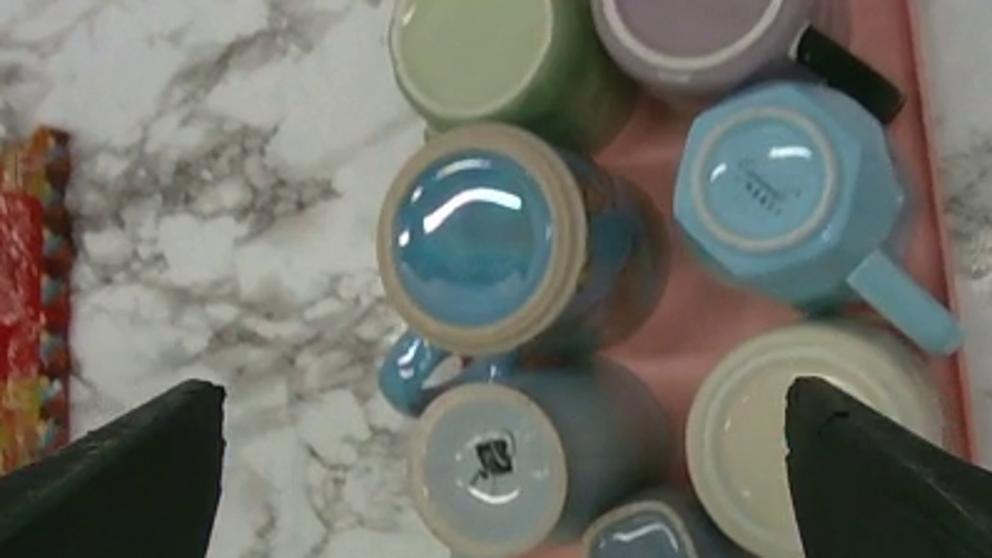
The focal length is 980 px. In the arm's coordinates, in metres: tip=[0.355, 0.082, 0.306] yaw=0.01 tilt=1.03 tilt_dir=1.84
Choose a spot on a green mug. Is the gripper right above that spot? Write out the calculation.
Green mug: pixel (492, 31)
Where the gripper would land: (806, 383)
Error right in the picture ≈ -0.098 m
Error up in the picture ≈ 0.138 m
Picture right, in the arm's axes = (cos(yaw), sin(yaw)) = (cos(0.01), sin(0.01)) = (1.000, 0.010)
Picture up, in the arm's axes = (-sin(yaw), cos(yaw)) = (-0.010, 1.000)
Move = error right × picture right + error up × picture up = -0.098 × (1.000, 0.010) + 0.138 × (-0.010, 1.000) = (-0.099, 0.137) m
New position = tip + move = (0.355, 0.082) + (-0.099, 0.137) = (0.256, 0.219) m
Length of the move = √((-0.099)² + 0.137²) = 0.169 m
Lined up (within 0.02 m)? 0.169 ≥ 0.02, so no
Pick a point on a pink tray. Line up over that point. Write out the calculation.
Pink tray: pixel (701, 317)
Where the gripper would land: (806, 383)
Error right in the picture ≈ -0.043 m
Error up in the picture ≈ 0.029 m
Picture right, in the arm's axes = (cos(yaw), sin(yaw)) = (cos(0.01), sin(0.01)) = (1.000, 0.010)
Picture up, in the arm's axes = (-sin(yaw), cos(yaw)) = (-0.010, 1.000)
Move = error right × picture right + error up × picture up = -0.043 × (1.000, 0.010) + 0.029 × (-0.010, 1.000) = (-0.043, 0.029) m
New position = tip + move = (0.355, 0.082) + (-0.043, 0.029) = (0.312, 0.111) m
Length of the move = √((-0.043)² + 0.029²) = 0.052 m
Lined up already (within 0.02 m)? 0.052 ≥ 0.02, so no
